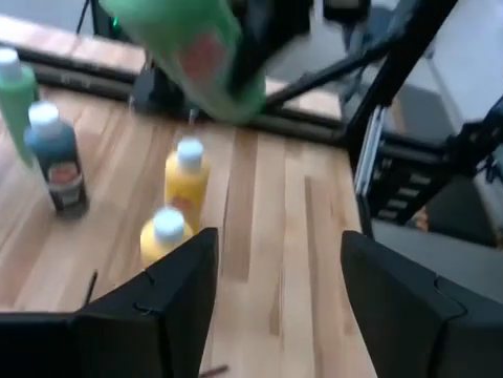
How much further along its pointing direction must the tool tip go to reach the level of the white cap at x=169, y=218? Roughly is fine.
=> About 0.18 m
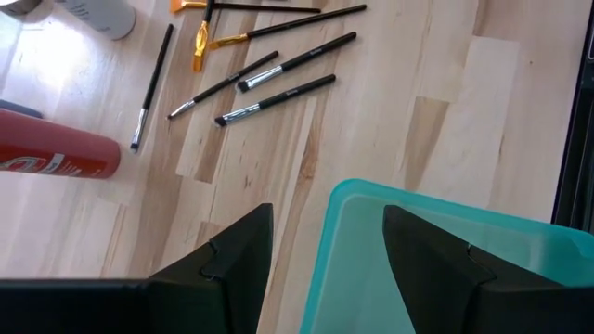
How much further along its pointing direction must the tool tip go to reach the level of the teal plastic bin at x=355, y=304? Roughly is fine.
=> About 0.12 m
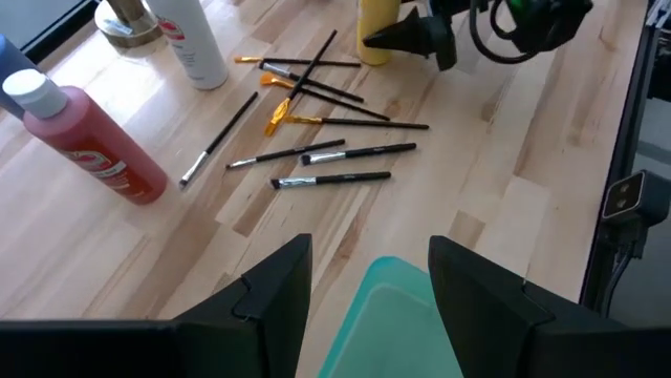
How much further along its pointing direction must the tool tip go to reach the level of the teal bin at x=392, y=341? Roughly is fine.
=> About 0.15 m
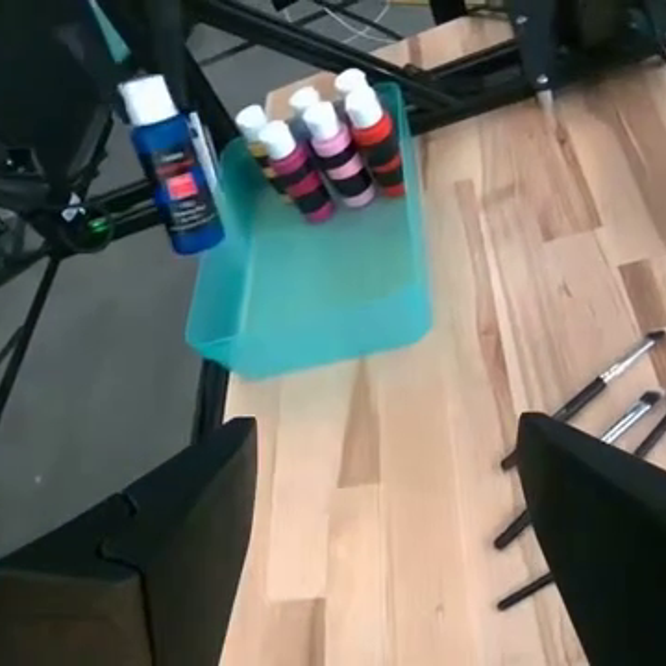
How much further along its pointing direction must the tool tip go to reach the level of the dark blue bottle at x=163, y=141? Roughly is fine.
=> About 0.25 m
